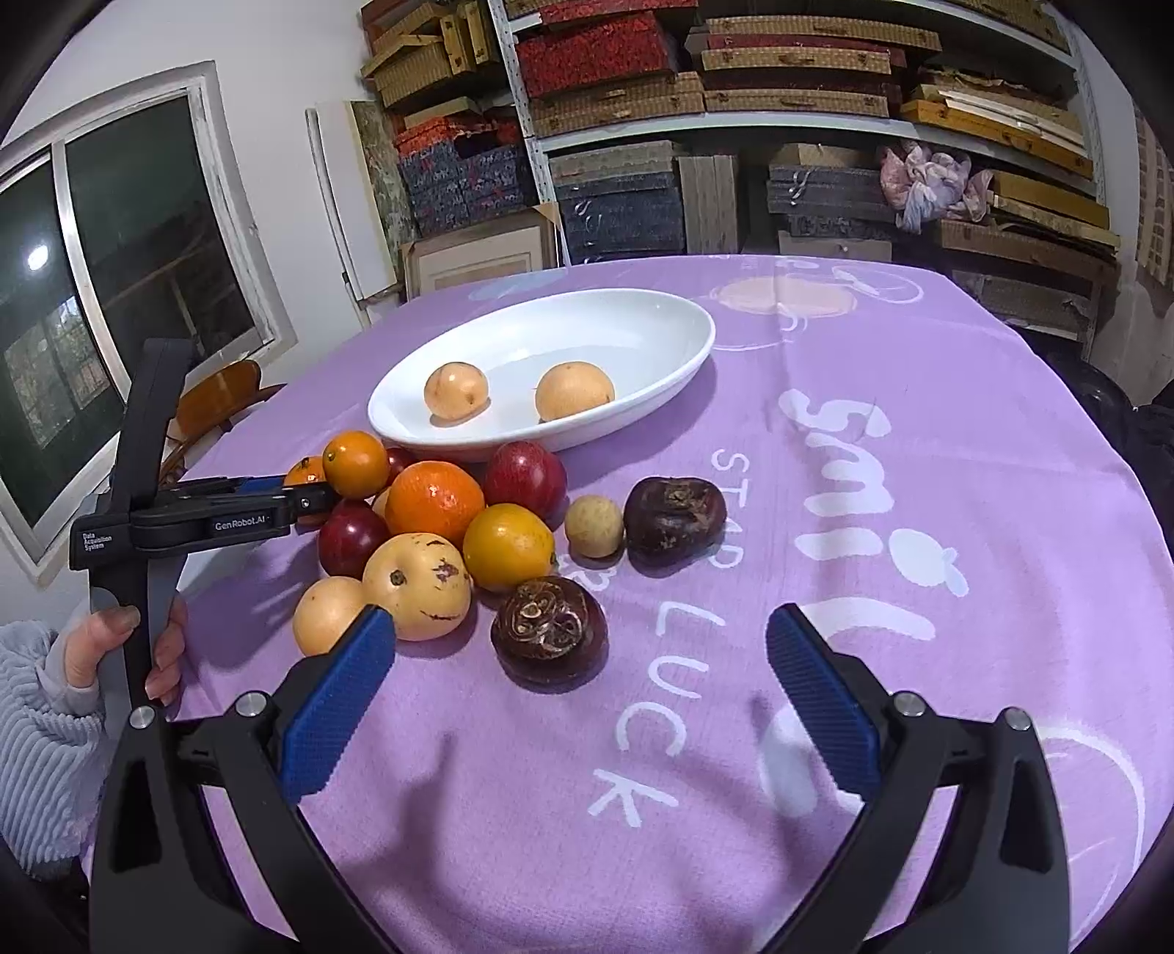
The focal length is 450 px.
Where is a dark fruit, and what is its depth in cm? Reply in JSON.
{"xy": [674, 518], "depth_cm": 18.0}
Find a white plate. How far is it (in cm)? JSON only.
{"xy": [650, 343], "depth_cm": 34.6}
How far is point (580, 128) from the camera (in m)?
1.048
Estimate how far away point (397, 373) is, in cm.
35.0
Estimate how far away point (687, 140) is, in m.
1.071
